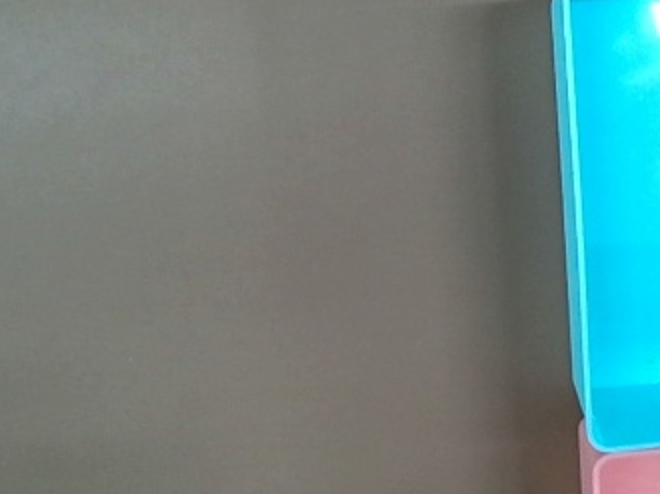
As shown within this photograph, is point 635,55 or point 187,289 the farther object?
point 187,289

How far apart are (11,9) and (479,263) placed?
386 millimetres

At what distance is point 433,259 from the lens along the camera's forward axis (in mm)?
580

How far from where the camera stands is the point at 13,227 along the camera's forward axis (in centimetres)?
61.8

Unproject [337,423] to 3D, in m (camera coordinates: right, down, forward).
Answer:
(0.006, 0.137, 0.605)

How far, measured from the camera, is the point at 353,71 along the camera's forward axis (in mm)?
571

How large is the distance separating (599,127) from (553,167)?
0.04m

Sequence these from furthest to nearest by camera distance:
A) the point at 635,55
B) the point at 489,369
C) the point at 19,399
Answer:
the point at 19,399 → the point at 489,369 → the point at 635,55

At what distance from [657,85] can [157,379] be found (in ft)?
1.44

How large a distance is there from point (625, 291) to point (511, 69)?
0.19 metres

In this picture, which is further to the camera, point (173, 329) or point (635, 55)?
point (173, 329)

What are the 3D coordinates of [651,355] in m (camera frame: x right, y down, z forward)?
(0.247, 0.083, 0.567)

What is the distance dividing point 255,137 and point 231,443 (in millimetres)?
237

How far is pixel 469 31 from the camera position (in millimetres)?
557

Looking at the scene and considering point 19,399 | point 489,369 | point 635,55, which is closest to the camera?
point 635,55

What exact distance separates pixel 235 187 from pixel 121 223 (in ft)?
0.30

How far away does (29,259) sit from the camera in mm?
619

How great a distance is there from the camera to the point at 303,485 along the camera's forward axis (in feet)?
2.02

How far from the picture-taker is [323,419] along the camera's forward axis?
606mm

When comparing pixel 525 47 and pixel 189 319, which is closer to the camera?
pixel 525 47

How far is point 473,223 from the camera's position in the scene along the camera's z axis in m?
0.57

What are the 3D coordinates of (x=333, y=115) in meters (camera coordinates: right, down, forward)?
(0.004, -0.097, 0.577)

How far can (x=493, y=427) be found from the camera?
590mm
